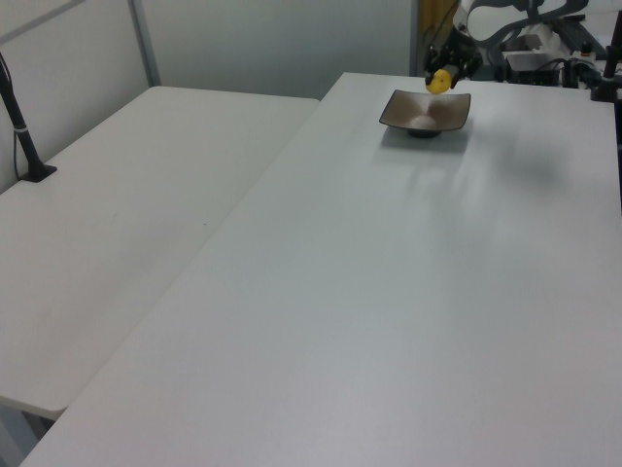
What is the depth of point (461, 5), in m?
1.332
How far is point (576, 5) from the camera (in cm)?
106.7
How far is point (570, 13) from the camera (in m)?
1.087
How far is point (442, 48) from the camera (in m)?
1.432
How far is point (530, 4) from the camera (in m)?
1.119
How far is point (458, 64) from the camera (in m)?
1.456
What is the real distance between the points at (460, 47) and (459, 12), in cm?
8.0
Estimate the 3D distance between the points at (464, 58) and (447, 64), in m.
0.041
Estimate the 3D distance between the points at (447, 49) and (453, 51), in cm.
2.4
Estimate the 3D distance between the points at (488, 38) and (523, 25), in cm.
7.6
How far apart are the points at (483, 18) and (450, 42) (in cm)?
20.8
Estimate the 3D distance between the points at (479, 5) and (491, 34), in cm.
6.4
